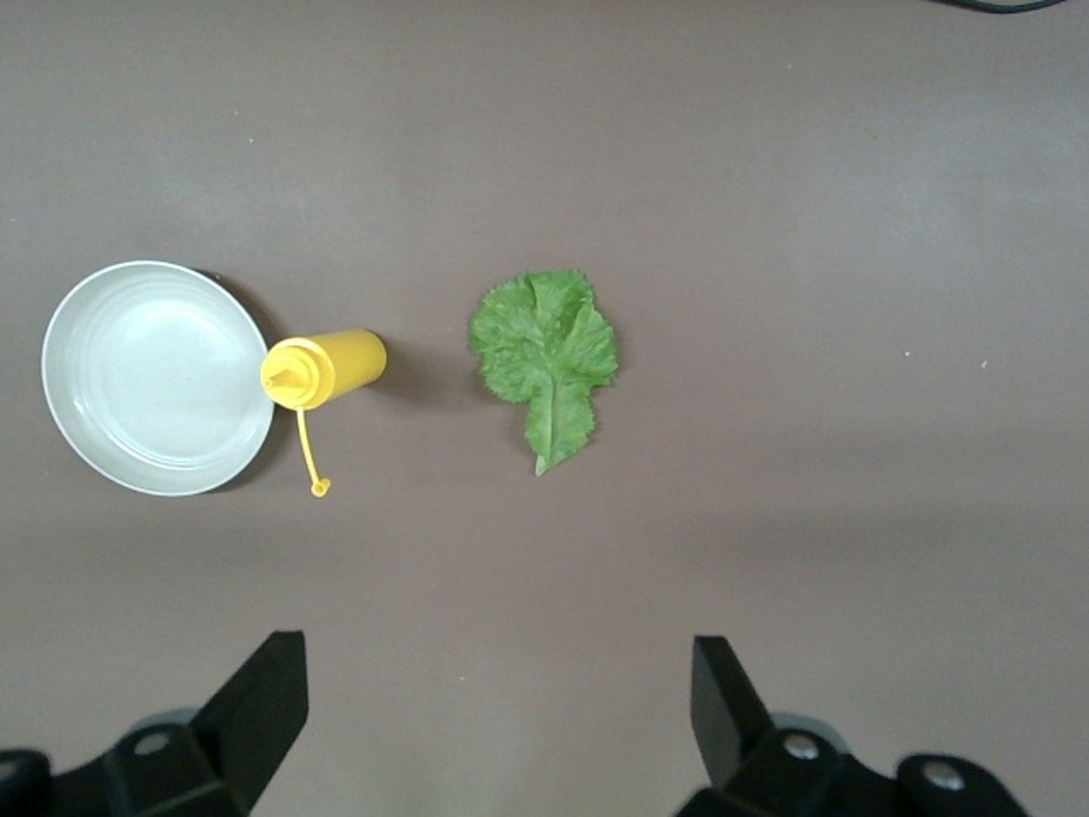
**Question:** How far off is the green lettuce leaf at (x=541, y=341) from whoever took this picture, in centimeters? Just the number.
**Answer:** 54.0

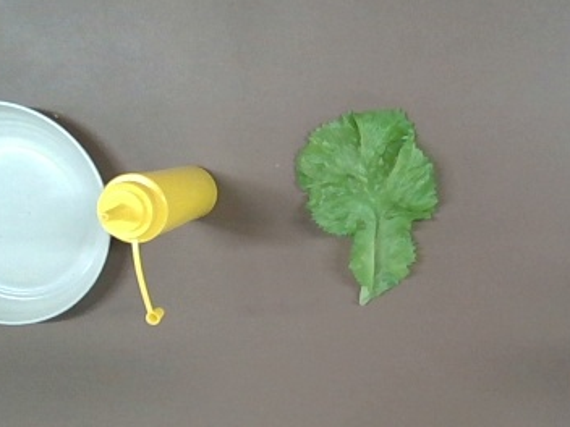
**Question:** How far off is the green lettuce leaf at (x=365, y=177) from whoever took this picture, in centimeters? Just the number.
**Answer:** 53.9

